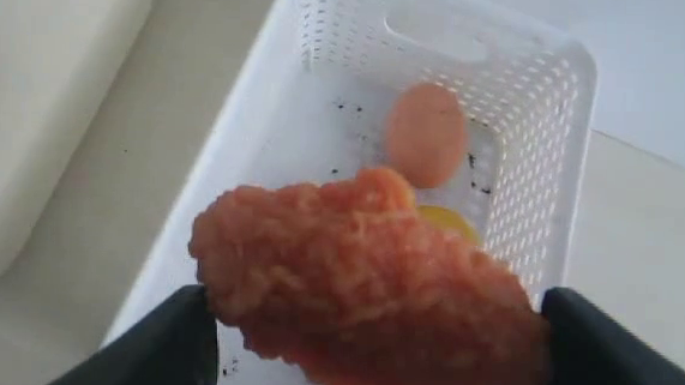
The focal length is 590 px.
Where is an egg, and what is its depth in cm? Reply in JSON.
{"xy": [426, 137], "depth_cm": 29.6}
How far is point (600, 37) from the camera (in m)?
0.295
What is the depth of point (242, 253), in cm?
10.7
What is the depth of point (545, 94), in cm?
29.4
